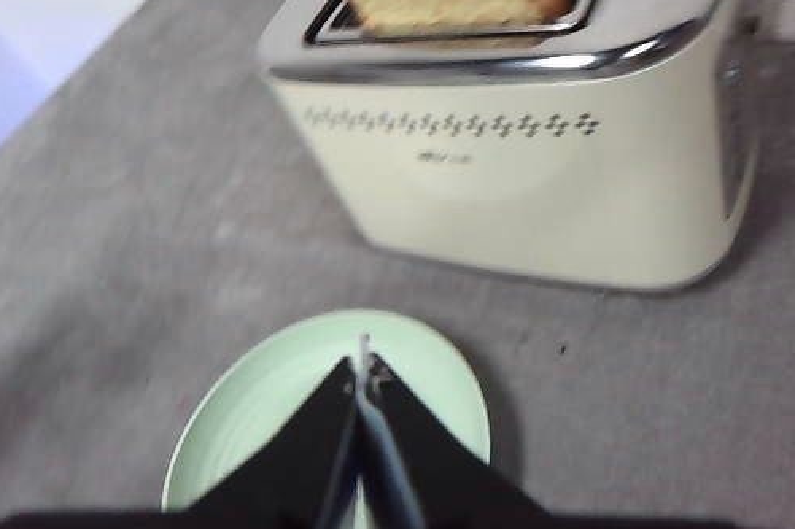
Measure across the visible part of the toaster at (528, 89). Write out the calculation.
Actual size ~ 23.6 cm
Edge pixels: (279, 100), (740, 80)
Size in pixels = sqrt((740 - 279)**2 + (100 - 80)**2) = 461 px
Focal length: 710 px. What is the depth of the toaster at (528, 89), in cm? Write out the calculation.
Depth = focal length * actual size / size in pixels = 710 * 23.6 / 461 = 36.3 cm
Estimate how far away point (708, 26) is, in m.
0.296
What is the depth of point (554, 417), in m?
0.394
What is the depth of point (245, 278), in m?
0.563
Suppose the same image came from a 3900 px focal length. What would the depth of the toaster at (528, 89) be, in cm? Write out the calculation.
Depth = focal length * actual size / size in pixels = 3900 * 23.6 / 461 = 199.7 cm
